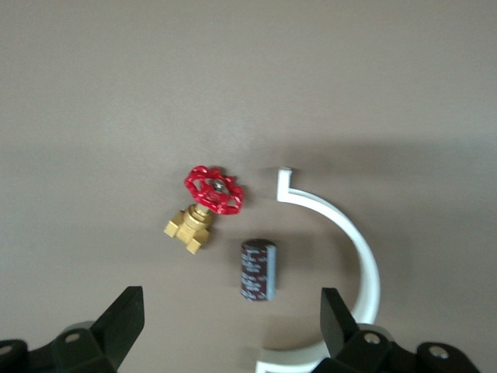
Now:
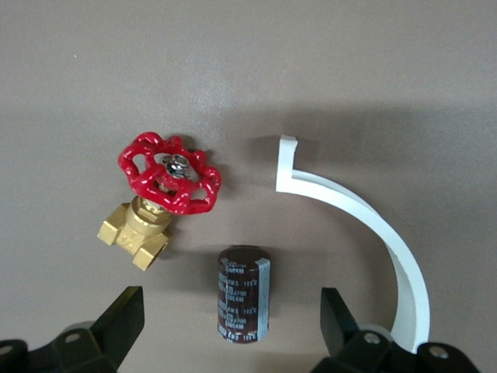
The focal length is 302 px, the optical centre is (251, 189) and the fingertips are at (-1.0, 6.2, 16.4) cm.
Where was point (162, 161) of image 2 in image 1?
[209, 183]
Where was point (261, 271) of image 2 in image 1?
[269, 253]
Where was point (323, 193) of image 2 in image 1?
[309, 202]
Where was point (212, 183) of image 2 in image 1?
[238, 196]
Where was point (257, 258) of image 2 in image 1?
[267, 244]
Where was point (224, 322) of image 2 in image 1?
[245, 287]
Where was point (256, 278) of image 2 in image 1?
[266, 257]
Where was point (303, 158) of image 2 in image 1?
[296, 181]
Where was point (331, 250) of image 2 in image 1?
[316, 240]
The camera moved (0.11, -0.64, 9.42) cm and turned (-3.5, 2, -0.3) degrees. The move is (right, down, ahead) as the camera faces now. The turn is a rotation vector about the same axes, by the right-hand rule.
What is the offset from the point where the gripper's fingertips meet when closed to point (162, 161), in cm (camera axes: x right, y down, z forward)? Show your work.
Match in image 1: (209, 183)
Lens distortion: small
With the camera's turn undone = (209, 183) rotated by (3.5, -2, 0.3) degrees = (198, 164)
Shift in x = 198 − 162 = 36 px
Pixels from centre = 198 − 251 = -53 px
Depth = (focal length × move right − pixels from centre × move ahead) ÷ shift = (302 × 0.11 − (-53) × 9.42) ÷ 36 = (33.22 − (-499.26)) ÷ 36 = 532.48 ÷ 36 = 14.8 cm
Right of the camera = (x − centre x) × depth ÷ focal length = (162 − 251) × 14.8 ÷ 302 = -4.4 cm
Down from the camera = (y − centre y) × depth ÷ focal length = (161 − 189) × 14.8 ÷ 302 = -1.4 cm
Offset = (right, down, depth) − fingertips = (-4.4, -1.4, 14.8) − (-1.0, 6.2, 16.4) = (-3.4, -7.6, -1.6) cm
Is that point where the fingertips would close? no
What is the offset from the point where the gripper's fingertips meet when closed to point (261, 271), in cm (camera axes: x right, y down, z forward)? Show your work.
Match in image 1: (269, 253)
Lens distortion: small
With the camera's turn undone = (269, 253) rotated by (3.5, -2, 0.3) degrees = (258, 234)
Shift in y = 234 − 271 = -37 px
Pixels from centre = 234 − 189 = 45 px
Depth = (focal length × move down − pixels from centre × move ahead) ÷ shift = (302 × (-0.64) − 45 × 9.42) ÷ (-37) = (-193.28 − 423.9) ÷ (-37) = -617.18 ÷ (-37) = 16.7 cm
Right of the camera = (x − centre x) × depth ÷ focal length = (261 − 251) × 16.7 ÷ 302 = 0.6 cm
Down from the camera = (y − centre y) × depth ÷ focal length = (271 − 189) × 16.7 ÷ 302 = 4.5 cm
Offset = (right, down, depth) − fingertips = (0.6, 4.5, 16.7) − (-1.0, 6.2, 16.4) = (1.6, -1.7, 0.3) cm
Is that point where the fingertips would close? maybe
